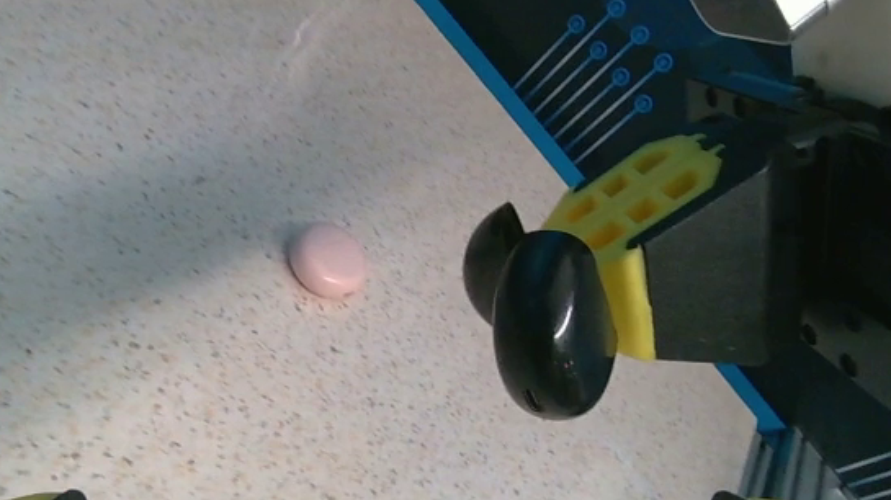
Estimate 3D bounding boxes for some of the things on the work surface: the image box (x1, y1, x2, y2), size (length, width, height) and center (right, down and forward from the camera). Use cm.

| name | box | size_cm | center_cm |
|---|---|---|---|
| pink round object | [289, 222, 366, 299] | [4.6, 4.1, 2.1] | [-7.2, 1.0, 38.1] |

